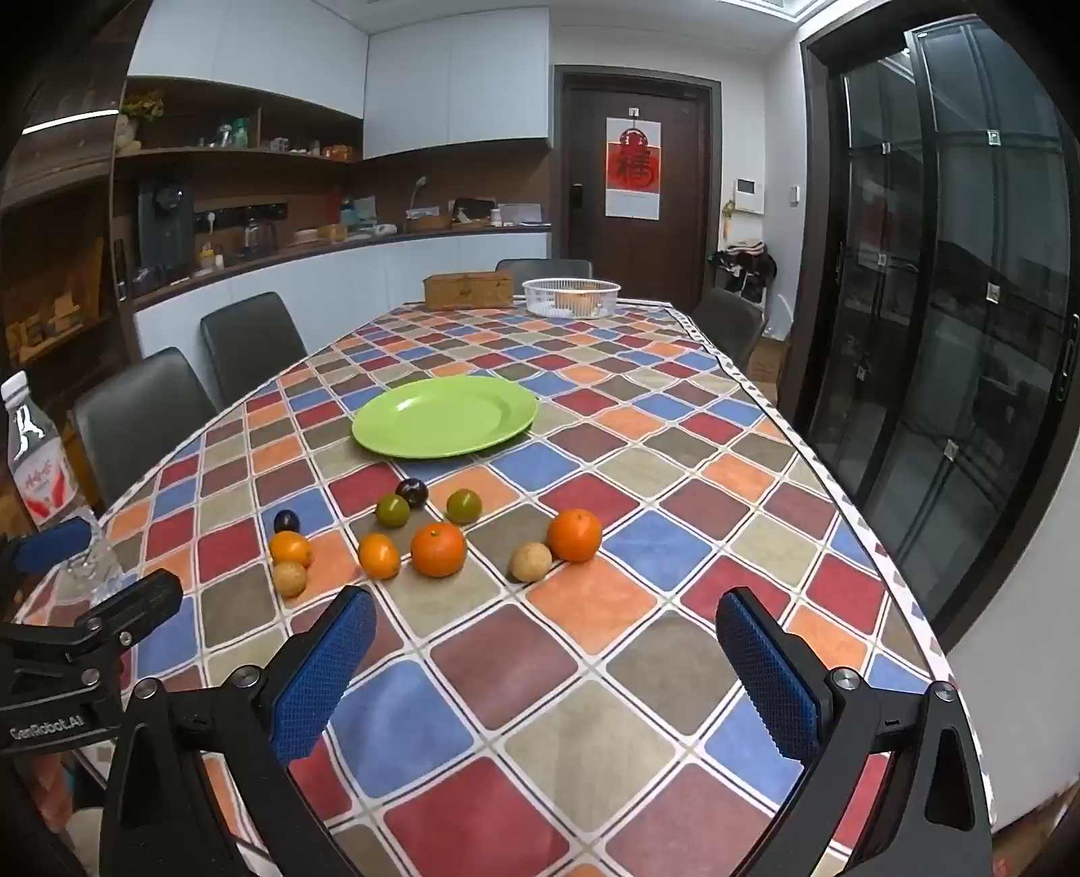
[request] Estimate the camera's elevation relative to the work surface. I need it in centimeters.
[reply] Roughly 22.2cm
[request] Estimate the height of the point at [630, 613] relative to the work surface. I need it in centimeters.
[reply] Roughly 0.0cm
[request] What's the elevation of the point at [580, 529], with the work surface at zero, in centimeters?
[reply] Roughly 3.0cm
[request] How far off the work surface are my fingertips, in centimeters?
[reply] Roughly 12.2cm
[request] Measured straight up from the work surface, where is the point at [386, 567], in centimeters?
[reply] Roughly 1.7cm
